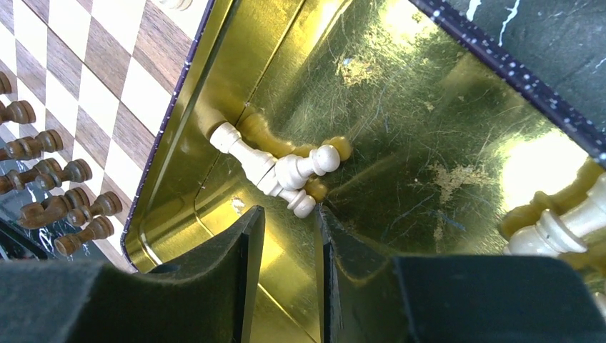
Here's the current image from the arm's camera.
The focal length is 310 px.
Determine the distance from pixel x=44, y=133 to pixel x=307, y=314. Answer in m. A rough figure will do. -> I'd say 0.21m.
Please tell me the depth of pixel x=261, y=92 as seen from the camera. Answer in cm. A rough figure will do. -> Estimated at 14cm.
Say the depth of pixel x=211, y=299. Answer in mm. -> About 73mm from the camera.
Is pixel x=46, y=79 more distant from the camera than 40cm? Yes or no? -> no
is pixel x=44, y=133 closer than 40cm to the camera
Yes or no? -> yes
